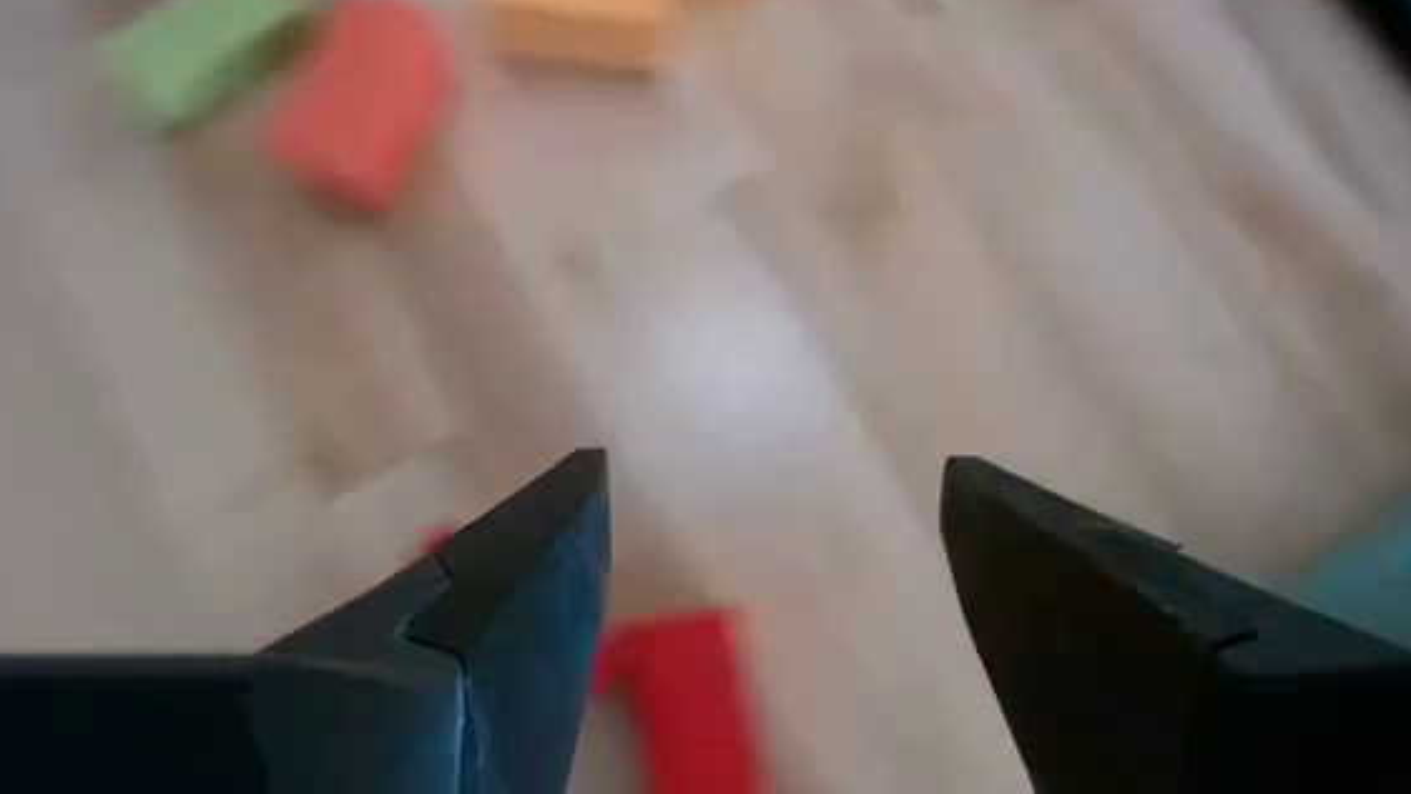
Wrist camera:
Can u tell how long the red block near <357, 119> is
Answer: 6.3 cm
